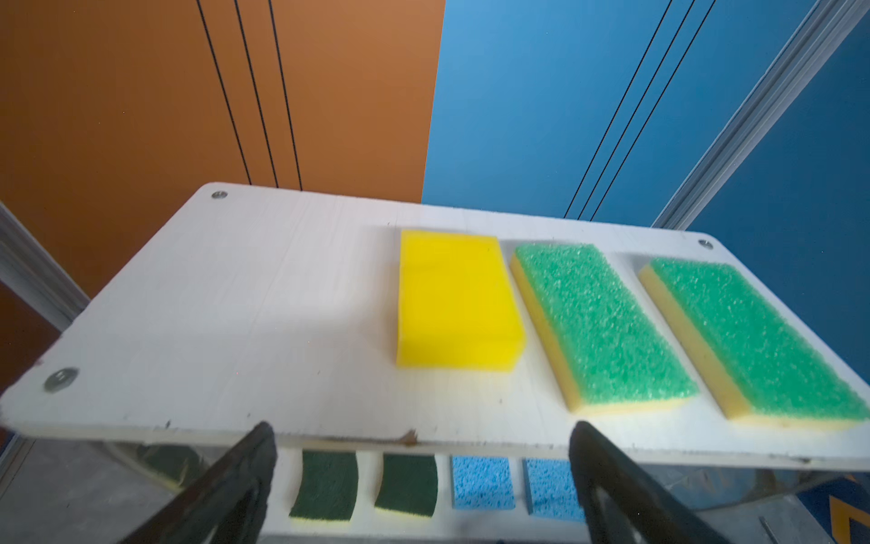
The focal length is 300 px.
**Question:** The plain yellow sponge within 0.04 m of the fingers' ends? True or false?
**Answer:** False

